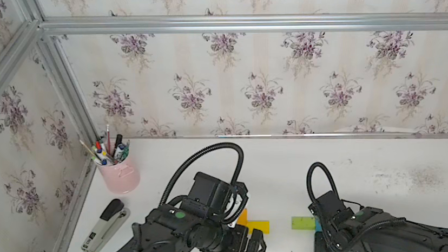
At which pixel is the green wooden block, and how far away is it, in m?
(298, 223), 1.022 m
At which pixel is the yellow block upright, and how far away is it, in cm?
(264, 226), 103.9 cm
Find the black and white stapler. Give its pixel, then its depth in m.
(111, 219), 0.993 m
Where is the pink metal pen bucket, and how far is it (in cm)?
(124, 177), 104.8 cm
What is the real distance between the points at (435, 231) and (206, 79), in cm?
78.2
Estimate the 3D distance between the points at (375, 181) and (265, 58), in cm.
46.4
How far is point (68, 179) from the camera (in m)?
1.137
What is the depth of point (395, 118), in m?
1.257
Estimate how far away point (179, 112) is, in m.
1.208
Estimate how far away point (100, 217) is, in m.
0.993
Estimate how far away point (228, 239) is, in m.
0.740
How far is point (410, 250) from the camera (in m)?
0.595
